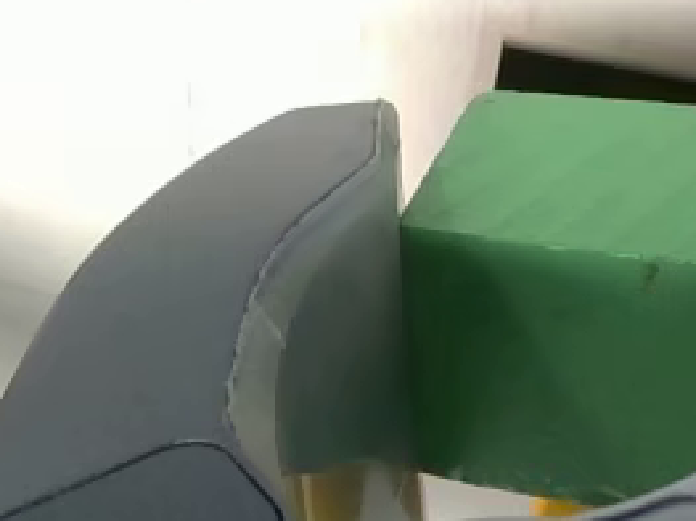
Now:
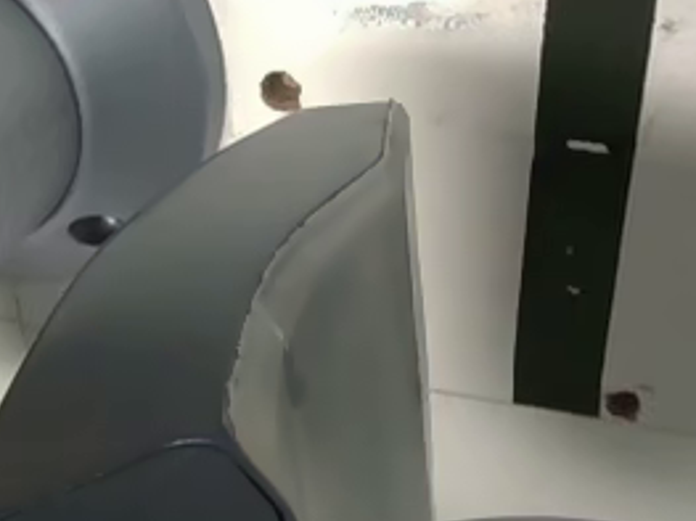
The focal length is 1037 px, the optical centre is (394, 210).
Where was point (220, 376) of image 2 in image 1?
on the gripper
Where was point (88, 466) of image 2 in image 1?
on the gripper
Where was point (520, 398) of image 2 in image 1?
out of view
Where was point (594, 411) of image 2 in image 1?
out of view
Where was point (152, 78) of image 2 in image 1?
out of view
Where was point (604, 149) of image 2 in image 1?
out of view
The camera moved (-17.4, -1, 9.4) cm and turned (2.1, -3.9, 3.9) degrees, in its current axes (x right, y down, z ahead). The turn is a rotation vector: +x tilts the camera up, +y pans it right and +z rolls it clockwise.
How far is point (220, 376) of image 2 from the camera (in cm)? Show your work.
Same point in image 1: it moves with the camera, so can't triangulate
Depth by eye ≈ 8.0 cm
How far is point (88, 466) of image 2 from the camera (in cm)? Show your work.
Same point in image 1: it moves with the camera, so can't triangulate
Depth by eye ≈ 7.4 cm
